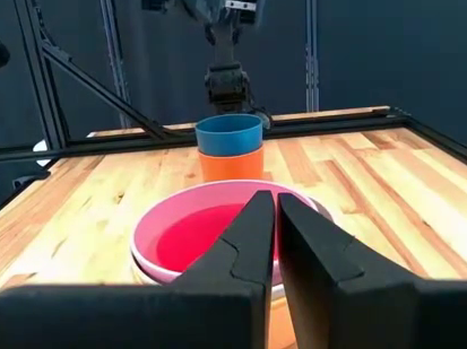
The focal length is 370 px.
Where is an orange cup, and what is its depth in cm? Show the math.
Pixel: (224, 168)
Endpoints: (202, 165), (263, 162)
Size in the image = √((263 − 202)² + (165 − 162)²) = 61 px
Actual size ≈ 6.8 cm
Depth = focal length × actual size ÷ size in the image = 370 × 6.8 ÷ 61 = 41.2 cm
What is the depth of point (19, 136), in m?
1.230
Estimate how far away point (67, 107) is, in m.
0.926
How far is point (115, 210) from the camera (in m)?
0.521
